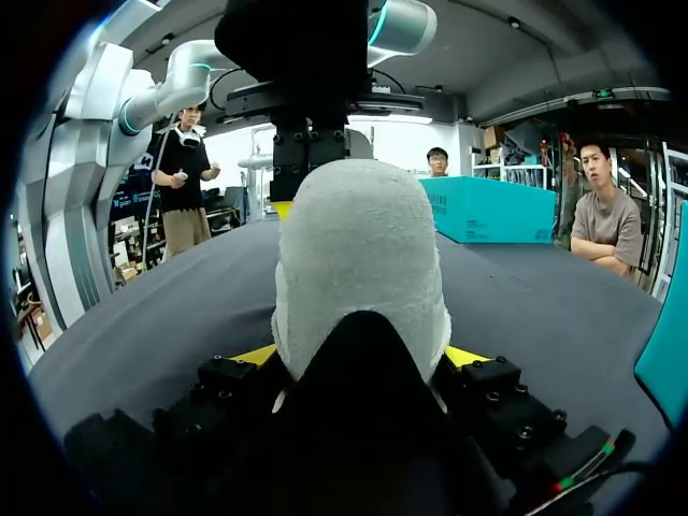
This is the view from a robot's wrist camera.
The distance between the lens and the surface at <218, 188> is 3955mm.
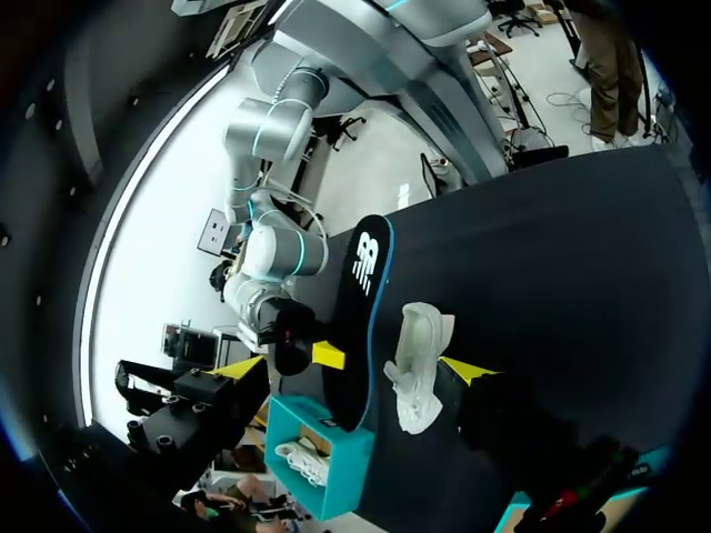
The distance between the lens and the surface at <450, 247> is 540mm.
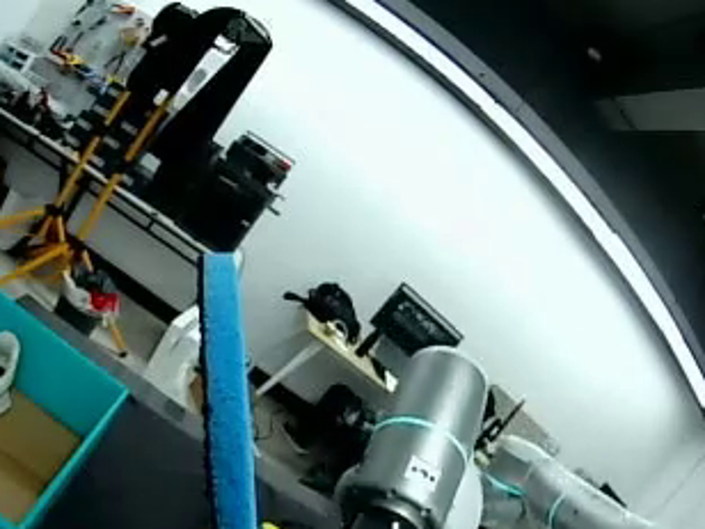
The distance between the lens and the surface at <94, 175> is 2502mm.
